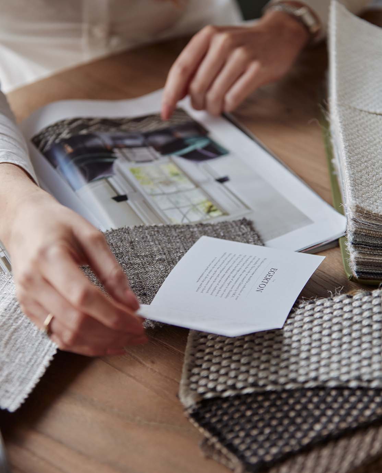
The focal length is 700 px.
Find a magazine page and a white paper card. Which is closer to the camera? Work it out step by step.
Magazine page: at (171, 170), depth ~ 56.5 cm
White paper card: at (232, 287), depth ~ 45.3 cm
Comparison: 45.3 < 56.5
Closer to the camera: white paper card
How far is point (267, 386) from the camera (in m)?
0.405
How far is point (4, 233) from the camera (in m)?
0.459
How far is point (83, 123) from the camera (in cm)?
60.3
